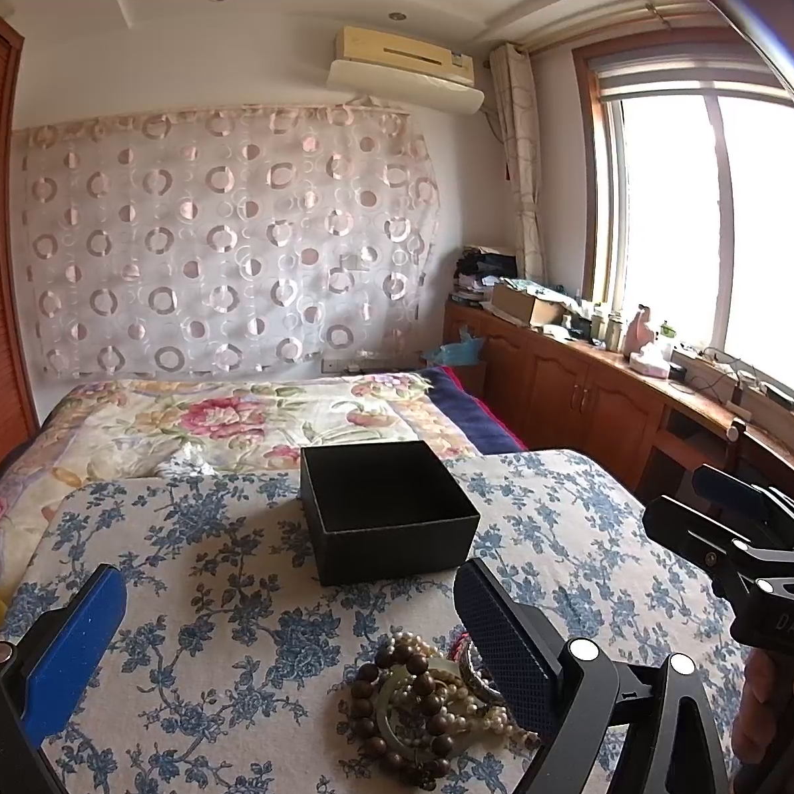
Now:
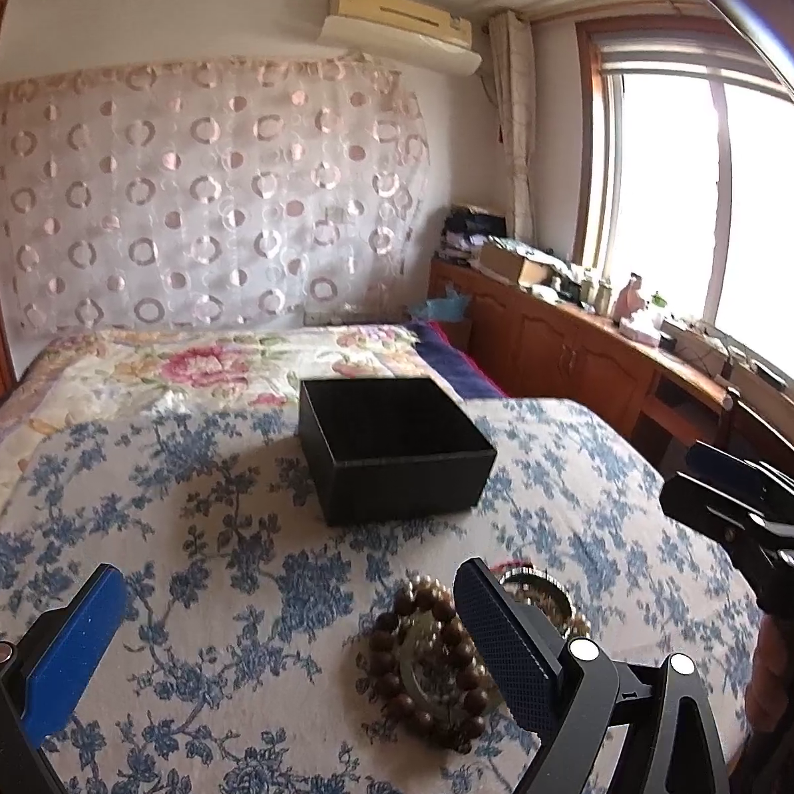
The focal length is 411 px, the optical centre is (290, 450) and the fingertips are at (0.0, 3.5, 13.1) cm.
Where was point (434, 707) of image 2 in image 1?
[405, 749]
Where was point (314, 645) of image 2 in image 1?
[302, 692]
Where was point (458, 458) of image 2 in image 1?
[442, 524]
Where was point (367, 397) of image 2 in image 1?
[361, 466]
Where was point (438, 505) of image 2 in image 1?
[425, 566]
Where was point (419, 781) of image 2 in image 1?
out of view
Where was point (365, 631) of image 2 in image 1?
[348, 680]
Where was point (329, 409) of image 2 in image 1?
[324, 479]
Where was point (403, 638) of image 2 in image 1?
[381, 688]
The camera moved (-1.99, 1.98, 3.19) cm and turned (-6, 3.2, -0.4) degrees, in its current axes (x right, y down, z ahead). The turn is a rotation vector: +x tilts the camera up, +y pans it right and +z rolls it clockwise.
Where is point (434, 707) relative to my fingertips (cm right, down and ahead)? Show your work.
Same point in image 1: (405, 749)
Lens distortion: large, but it mostly cancels out here
Without the rotation = (405, 749) rotated by (6, -3.2, 0.4) degrees = (372, 685)
Shift in x = 372 - 434 = -62 px
Pixels from centre = 372 - 290 = 82 px
Depth = (focal length · move right - pixels from centre · move ahead) / shift = (411 · (-1.99) - 82 · 3.19) / (-62) = (-817.89 - 261.58) / (-62) = -1079.47 / (-62) = 17.4 cm
Right of the camera ≈ 7.5 cm
Down from the camera ≈ 13.4 cm
Offset = (right, down, depth) - fingertips = (7.5, 13.4, 17.4) - (0.0, 3.5, 13.1) = (7.5, 9.9, 4.3) cm
Between the fingers? no
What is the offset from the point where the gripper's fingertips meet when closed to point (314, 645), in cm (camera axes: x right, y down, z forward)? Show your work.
Same point in image 1: (302, 692)
Lens distortion: large, but it mostly cancels out here
Without the rotation = (302, 692) rotated by (6, -3.2, 0.4) degrees = (278, 637)
Shift in x = 278 - 314 = -36 px
Pixels from centre = 278 - 290 = -12 px
Depth = (focal length · move right - pixels from centre · move ahead) / shift = (411 · (-1.99) - (-12) · 3.19) / (-36) = (-817.89 - (-38.28)) / (-36) = -779.61 / (-36) = 21.7 cm
Right of the camera ≈ 1.4 cm
Down from the camera ≈ 11.2 cm
Offset = (right, down, depth) - fingertips = (1.4, 11.2, 21.7) - (0.0, 3.5, 13.1) = (1.4, 7.7, 8.6) cm
Between the fingers? no
